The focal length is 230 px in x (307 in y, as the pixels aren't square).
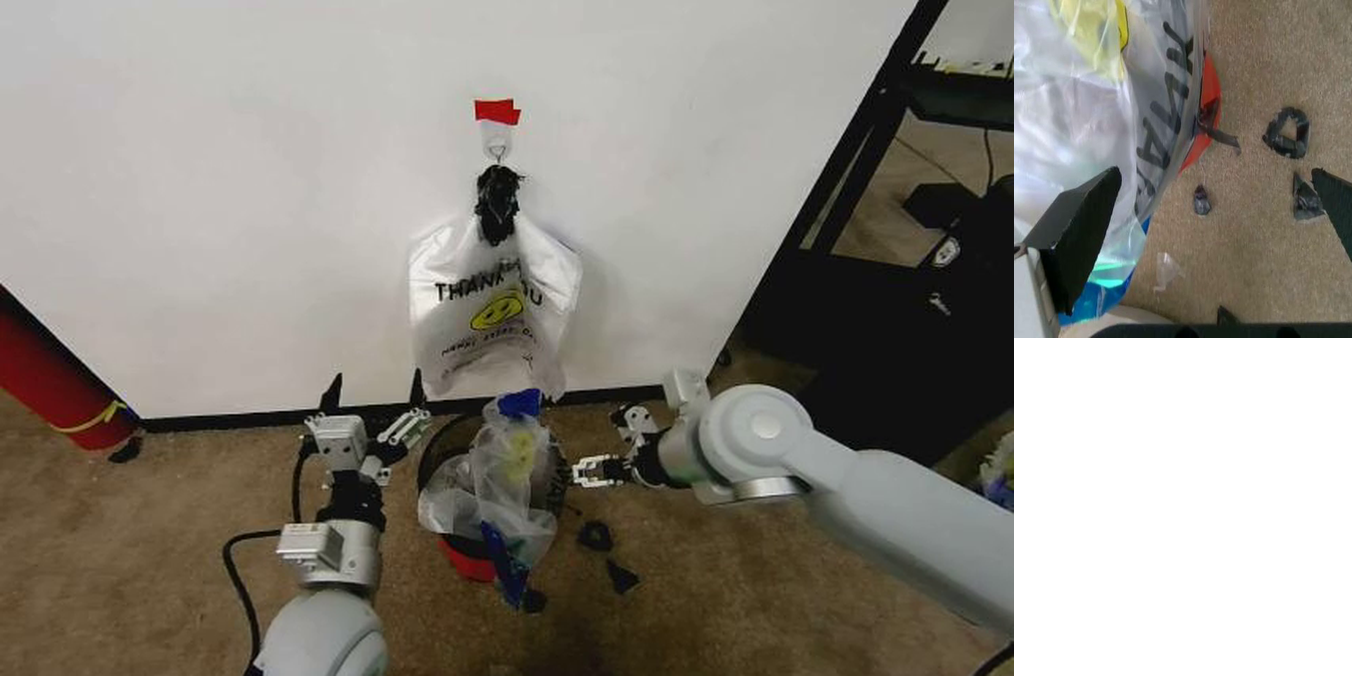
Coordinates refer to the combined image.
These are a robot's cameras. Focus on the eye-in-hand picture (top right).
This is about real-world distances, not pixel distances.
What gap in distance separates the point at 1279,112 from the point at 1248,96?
5.4 cm

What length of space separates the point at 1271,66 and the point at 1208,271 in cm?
28.8

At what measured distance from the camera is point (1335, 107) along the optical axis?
0.334 m

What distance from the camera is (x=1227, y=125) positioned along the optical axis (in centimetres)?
39.4

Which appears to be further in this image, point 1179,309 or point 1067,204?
point 1179,309

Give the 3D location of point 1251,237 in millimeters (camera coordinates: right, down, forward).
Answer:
(119, 89, 393)

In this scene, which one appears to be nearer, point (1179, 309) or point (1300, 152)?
point (1300, 152)

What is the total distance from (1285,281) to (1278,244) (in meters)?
0.049

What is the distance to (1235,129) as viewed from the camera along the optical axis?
39.0cm

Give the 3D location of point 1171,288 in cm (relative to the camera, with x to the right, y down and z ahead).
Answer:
(-2.1, 17.6, 45.1)

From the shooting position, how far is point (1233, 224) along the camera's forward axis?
403mm

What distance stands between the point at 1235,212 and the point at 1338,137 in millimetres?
183

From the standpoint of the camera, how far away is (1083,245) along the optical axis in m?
0.088

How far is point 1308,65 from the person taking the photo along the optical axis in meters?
0.344

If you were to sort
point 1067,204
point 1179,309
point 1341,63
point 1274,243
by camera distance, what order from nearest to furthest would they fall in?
1. point 1067,204
2. point 1341,63
3. point 1274,243
4. point 1179,309

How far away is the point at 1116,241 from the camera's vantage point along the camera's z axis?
15.4 centimetres

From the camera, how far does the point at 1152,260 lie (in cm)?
46.3
